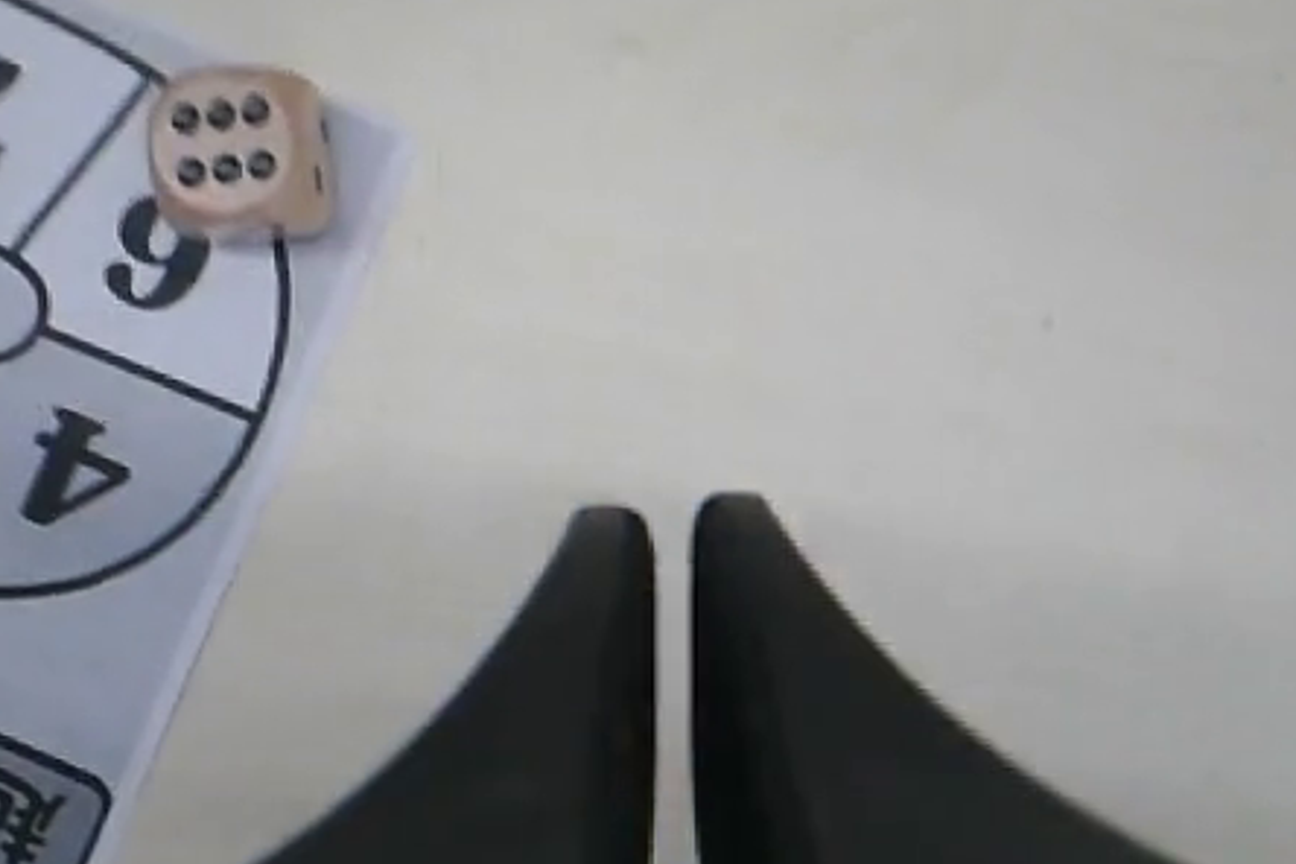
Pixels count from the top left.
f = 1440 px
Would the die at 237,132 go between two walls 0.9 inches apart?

No.

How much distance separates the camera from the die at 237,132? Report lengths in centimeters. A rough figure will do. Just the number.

26

